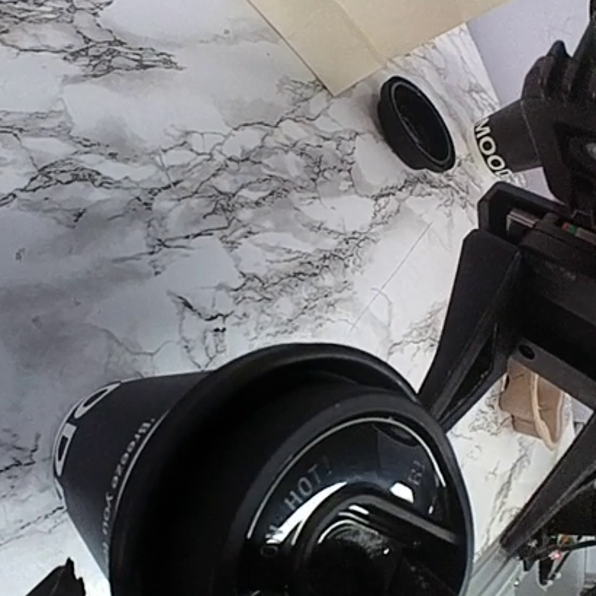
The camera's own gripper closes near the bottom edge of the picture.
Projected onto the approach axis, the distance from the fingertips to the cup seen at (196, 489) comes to 11 mm.
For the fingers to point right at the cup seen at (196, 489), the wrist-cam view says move up.
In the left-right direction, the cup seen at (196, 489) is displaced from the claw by 9 mm to the left.
